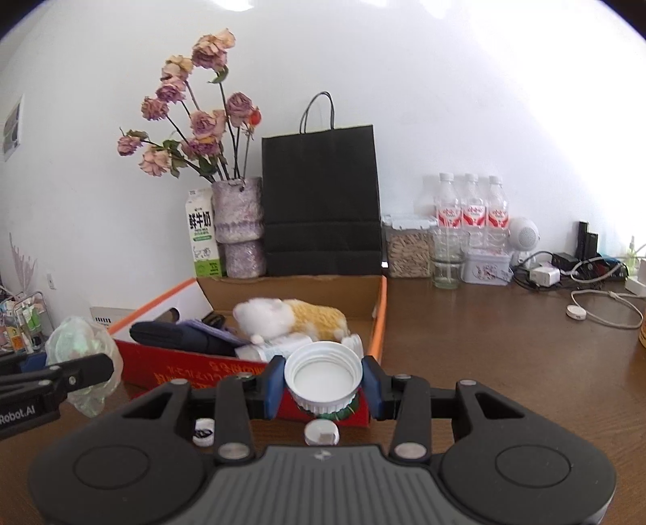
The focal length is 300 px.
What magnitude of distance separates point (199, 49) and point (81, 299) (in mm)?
1248

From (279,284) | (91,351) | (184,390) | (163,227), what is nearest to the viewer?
(184,390)

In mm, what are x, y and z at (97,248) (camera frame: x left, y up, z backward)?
(896, 169, -935)

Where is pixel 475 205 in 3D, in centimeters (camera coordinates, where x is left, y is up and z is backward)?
(-34.7, 19.6, -60.2)

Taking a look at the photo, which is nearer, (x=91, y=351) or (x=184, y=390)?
(x=184, y=390)

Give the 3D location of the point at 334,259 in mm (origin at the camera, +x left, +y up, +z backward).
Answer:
(-24, 69, -643)

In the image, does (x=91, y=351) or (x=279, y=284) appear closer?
(x=91, y=351)

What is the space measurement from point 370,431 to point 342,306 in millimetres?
234

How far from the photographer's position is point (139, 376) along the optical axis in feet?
0.995

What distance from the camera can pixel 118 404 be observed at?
0.284 meters

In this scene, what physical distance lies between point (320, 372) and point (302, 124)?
681mm

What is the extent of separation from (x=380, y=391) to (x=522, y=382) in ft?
0.915

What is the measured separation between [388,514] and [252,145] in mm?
792

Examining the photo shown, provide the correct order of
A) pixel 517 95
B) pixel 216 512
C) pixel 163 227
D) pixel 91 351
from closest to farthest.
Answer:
pixel 216 512 < pixel 91 351 < pixel 517 95 < pixel 163 227

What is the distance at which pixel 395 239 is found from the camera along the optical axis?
1.985ft

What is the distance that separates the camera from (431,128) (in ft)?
1.957

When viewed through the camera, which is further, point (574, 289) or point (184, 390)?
point (574, 289)

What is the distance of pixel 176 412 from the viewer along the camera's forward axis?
0.226 feet

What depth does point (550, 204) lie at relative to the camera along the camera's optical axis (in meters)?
0.584

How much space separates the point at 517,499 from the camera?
35 mm

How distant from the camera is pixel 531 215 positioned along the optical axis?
60.8 centimetres

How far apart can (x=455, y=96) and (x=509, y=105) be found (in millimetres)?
145

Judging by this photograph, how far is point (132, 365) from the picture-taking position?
11.75 inches
